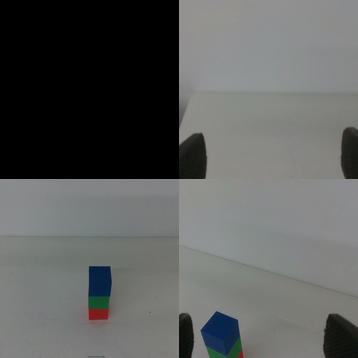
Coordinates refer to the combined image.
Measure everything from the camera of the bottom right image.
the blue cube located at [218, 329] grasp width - 6.3 centimetres
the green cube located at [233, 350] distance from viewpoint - 41.6 centimetres
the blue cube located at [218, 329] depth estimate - 38.9 centimetres
